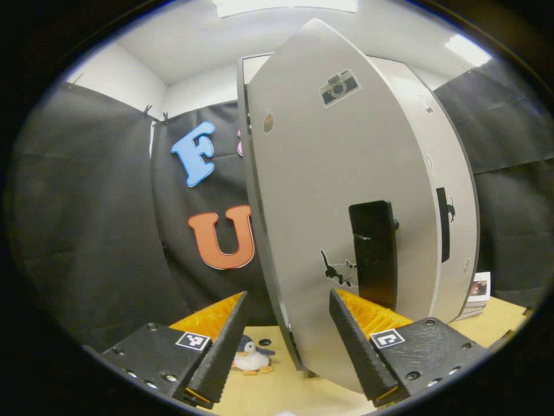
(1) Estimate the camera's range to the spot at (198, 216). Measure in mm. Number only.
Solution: 817
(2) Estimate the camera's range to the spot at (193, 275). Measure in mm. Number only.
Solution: 803
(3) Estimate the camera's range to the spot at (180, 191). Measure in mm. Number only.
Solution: 816
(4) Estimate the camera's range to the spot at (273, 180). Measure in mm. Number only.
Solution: 264
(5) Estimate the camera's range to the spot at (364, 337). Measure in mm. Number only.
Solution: 61
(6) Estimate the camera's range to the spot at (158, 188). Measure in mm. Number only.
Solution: 788
